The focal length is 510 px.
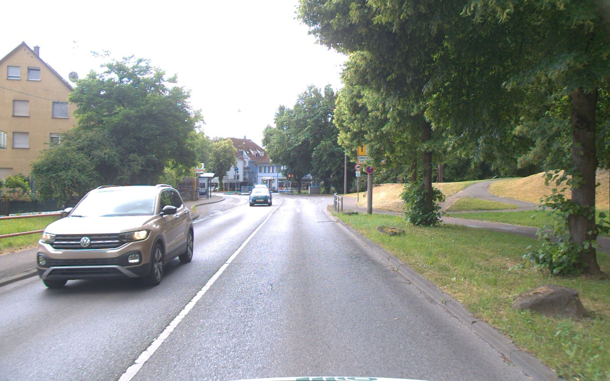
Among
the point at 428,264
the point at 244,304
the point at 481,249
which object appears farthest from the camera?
the point at 481,249

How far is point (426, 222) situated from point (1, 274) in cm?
1351

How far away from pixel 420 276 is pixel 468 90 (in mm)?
5836

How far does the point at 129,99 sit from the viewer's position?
80.1ft

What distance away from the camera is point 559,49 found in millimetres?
6500

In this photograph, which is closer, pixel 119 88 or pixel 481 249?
pixel 481 249

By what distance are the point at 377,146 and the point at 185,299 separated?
1304cm

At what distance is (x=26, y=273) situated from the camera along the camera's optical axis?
8822mm

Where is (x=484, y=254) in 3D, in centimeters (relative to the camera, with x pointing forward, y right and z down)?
(1103, 374, 138)

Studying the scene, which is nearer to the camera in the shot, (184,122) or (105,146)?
(105,146)

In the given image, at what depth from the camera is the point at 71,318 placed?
5.97 metres

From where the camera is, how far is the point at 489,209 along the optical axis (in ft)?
107

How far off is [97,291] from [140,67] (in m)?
20.0

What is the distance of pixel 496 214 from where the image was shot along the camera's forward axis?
91.2 ft

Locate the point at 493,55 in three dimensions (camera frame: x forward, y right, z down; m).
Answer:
(10.38, 3.71, -2.54)

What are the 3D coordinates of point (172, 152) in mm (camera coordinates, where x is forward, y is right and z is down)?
(25218, -6760, -1646)

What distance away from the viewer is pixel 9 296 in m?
7.34

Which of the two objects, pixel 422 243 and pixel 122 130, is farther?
pixel 122 130

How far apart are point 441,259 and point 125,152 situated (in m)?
17.4

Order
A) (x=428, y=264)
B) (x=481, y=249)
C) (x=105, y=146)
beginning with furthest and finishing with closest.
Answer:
1. (x=105, y=146)
2. (x=481, y=249)
3. (x=428, y=264)

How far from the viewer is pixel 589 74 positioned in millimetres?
6481

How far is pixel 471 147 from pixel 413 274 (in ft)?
15.3

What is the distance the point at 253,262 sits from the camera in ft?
34.6
